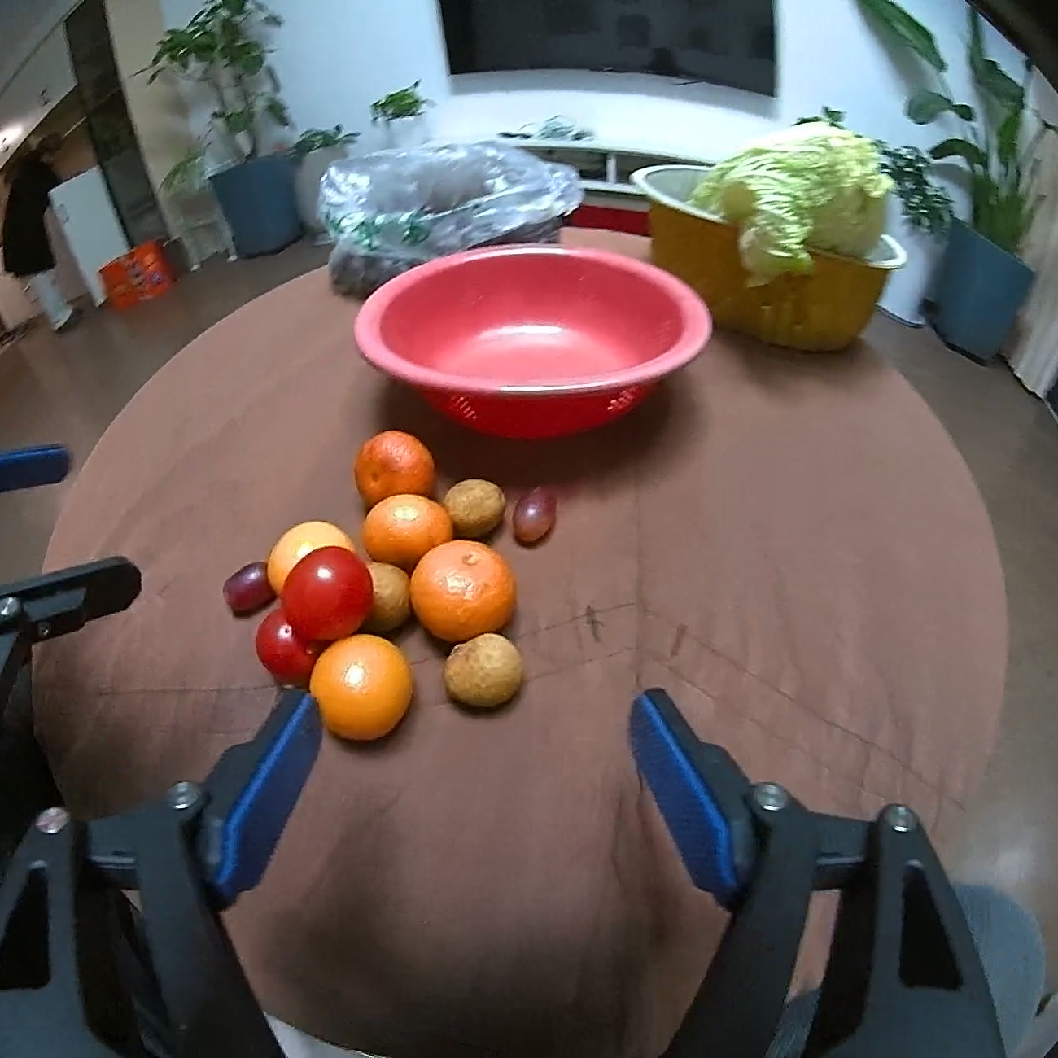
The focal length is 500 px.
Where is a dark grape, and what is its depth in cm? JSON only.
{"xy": [536, 509], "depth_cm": 21.3}
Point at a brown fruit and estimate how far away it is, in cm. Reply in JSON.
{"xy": [482, 670], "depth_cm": 16.3}
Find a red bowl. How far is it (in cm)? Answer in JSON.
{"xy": [518, 339], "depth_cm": 31.7}
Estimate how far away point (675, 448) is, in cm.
24.5
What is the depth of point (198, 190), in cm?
180.9
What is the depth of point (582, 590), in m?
0.20
